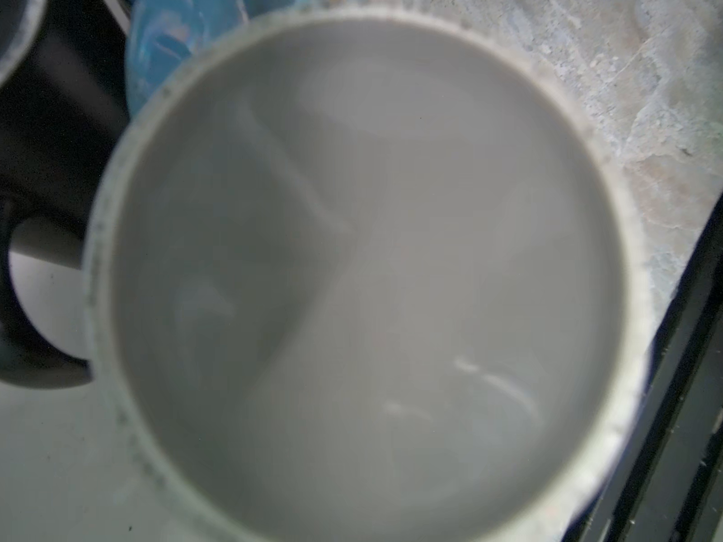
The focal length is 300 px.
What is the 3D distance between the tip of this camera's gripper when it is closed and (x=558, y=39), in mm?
254

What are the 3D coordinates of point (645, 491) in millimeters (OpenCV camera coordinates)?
(141, 103, 162)

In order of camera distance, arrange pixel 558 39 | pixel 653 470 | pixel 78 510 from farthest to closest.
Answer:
pixel 558 39
pixel 653 470
pixel 78 510

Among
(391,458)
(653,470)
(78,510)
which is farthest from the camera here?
(653,470)

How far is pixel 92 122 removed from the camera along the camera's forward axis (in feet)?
0.239

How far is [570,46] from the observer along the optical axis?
20.4 cm

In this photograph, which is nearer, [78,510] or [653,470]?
[78,510]

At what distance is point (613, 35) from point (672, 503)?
0.254 meters

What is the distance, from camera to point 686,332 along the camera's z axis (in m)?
0.181

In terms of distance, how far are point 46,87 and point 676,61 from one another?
32.0 cm

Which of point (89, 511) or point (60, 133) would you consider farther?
point (89, 511)

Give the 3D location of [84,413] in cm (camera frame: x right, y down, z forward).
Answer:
(-12.7, 6.1, 12.7)

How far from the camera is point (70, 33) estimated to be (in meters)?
0.063

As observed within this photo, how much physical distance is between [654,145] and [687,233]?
0.053m

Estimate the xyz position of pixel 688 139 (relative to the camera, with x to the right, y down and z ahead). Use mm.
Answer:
(199, -75, 205)

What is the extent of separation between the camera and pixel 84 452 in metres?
0.125

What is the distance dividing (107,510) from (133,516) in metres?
0.011

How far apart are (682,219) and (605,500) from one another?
15.4 centimetres

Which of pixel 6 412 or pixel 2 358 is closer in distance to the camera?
pixel 2 358

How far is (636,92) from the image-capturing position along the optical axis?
205mm

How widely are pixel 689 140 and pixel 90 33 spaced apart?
297 millimetres

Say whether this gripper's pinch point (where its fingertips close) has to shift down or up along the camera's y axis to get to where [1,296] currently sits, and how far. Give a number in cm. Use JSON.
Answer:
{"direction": "up", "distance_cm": 4.7}

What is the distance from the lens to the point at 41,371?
0.071 m

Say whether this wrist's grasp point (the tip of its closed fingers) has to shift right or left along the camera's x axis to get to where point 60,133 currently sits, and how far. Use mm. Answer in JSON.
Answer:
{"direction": "left", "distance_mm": 64}

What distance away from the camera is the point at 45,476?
121 mm

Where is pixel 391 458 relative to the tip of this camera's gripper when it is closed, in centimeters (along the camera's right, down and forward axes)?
(1.3, -2.2, -4.1)

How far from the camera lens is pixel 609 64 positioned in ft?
0.676
